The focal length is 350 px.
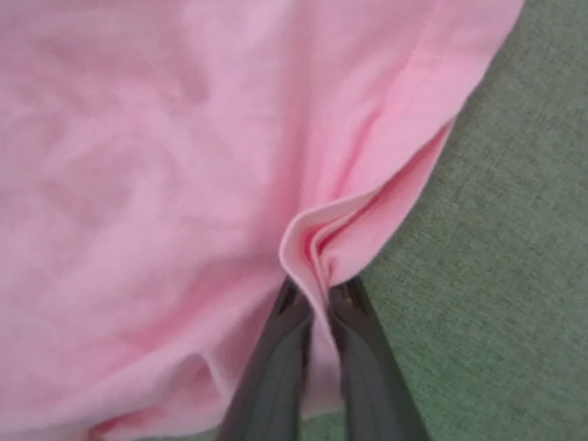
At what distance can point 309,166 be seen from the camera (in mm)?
96

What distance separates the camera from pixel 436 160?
0.306 ft

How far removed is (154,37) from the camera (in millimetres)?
97

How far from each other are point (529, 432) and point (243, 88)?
5.13 inches

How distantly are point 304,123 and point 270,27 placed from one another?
2.7 centimetres

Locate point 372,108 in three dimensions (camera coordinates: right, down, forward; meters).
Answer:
(0.022, -0.031, 0.095)

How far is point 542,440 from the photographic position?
0.10m

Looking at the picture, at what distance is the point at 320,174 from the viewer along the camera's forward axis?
0.10 metres

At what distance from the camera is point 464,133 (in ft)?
0.33

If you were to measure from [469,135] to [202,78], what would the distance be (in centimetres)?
8.0

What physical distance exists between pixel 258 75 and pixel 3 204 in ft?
0.25

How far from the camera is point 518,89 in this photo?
104 millimetres

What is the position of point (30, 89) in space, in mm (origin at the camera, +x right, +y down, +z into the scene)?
(-73, -36, 99)

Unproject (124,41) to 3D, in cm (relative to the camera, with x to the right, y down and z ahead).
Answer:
(-4.7, -4.9, 9.7)

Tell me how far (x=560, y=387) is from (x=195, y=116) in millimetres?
134

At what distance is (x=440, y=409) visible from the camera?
9.6 centimetres

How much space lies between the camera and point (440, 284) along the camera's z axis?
9.8cm

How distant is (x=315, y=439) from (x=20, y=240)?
0.10 m
